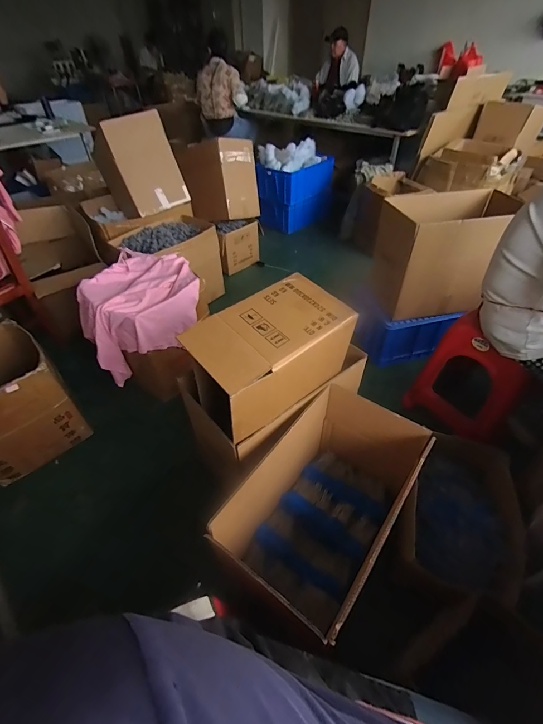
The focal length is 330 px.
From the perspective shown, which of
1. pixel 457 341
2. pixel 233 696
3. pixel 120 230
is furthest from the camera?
pixel 120 230

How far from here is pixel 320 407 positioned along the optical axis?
102.4 cm

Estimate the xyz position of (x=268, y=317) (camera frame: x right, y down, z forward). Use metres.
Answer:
(-0.008, -0.116, 0.872)

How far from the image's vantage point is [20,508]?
1.351 m

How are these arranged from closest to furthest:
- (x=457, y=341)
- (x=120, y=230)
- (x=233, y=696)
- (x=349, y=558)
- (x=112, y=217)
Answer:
(x=233, y=696)
(x=349, y=558)
(x=457, y=341)
(x=120, y=230)
(x=112, y=217)

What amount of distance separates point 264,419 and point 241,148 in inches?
88.24

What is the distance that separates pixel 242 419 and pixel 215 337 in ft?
0.692

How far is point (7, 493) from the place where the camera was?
53.20 inches

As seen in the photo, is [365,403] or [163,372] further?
[163,372]

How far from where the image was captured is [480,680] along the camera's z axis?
628 mm

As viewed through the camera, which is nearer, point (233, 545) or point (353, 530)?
point (233, 545)

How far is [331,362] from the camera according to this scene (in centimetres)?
97.2

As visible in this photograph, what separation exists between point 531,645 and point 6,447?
1.594 m

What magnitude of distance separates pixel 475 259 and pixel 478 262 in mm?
24

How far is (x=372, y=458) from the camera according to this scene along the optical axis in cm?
111.8

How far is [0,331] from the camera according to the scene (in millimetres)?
1353

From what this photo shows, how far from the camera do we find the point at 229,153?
232.0cm

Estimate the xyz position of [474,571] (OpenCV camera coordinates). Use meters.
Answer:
(0.495, 0.512, 0.815)

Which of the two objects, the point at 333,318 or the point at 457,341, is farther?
the point at 457,341

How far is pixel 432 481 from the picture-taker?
1.119 meters

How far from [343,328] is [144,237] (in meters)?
1.660

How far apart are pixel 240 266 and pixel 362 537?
2275mm

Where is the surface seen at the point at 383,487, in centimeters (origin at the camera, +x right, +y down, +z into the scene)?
(37.5, 42.1, 111.7)
